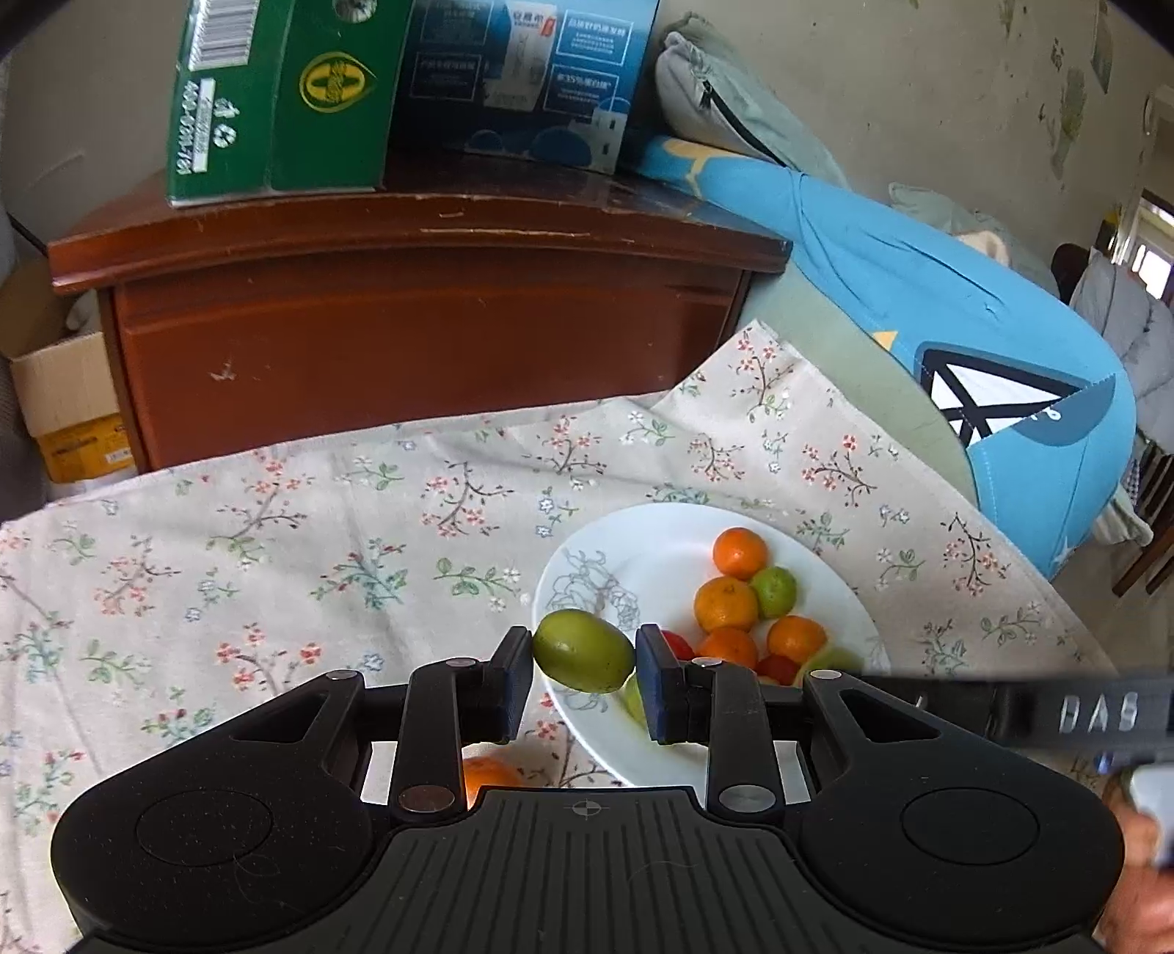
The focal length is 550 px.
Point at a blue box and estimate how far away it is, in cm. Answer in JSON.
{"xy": [495, 78], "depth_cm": 39.4}
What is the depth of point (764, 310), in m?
0.42
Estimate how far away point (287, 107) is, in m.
0.17
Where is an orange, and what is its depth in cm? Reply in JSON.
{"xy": [723, 601], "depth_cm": 27.1}
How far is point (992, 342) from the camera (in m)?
0.26
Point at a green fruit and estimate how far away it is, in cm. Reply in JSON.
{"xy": [580, 650], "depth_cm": 15.0}
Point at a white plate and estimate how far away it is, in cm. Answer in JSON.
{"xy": [633, 568], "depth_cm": 30.8}
